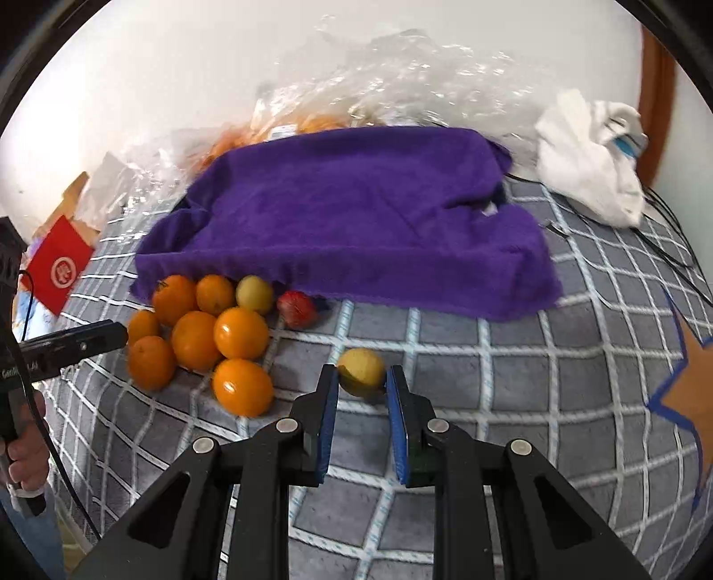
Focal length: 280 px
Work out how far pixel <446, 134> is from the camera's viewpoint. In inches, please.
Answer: 9.7 inches
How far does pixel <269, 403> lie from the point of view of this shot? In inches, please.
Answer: 5.3 inches
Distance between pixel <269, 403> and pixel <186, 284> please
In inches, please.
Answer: 4.6 inches
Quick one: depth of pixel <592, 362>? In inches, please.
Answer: 4.7 inches
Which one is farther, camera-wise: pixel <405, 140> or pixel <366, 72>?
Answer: Pixel <366, 72>
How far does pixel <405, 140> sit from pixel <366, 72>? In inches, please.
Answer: 6.8 inches
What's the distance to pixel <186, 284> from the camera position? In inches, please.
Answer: 7.0 inches
